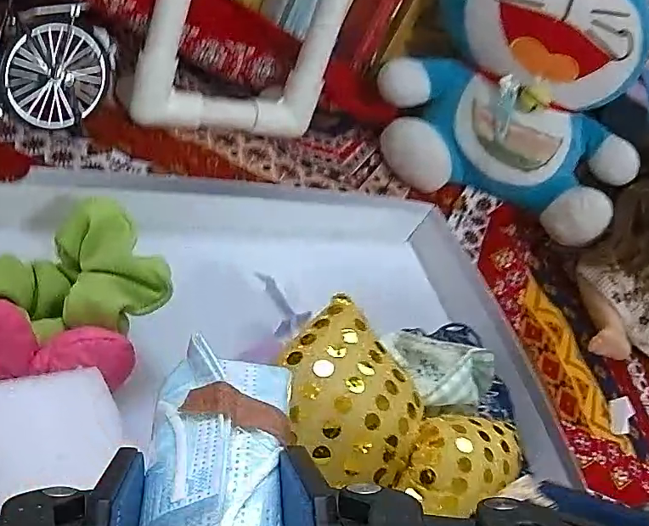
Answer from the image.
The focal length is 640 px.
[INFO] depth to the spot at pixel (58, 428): 18.4 centimetres
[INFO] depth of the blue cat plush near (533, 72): 43.9 centimetres
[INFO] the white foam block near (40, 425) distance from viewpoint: 18.2 centimetres
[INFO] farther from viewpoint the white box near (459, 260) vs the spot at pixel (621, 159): The spot at pixel (621, 159)
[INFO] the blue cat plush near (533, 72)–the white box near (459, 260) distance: 16.5 centimetres
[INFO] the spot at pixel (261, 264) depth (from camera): 34.9 centimetres
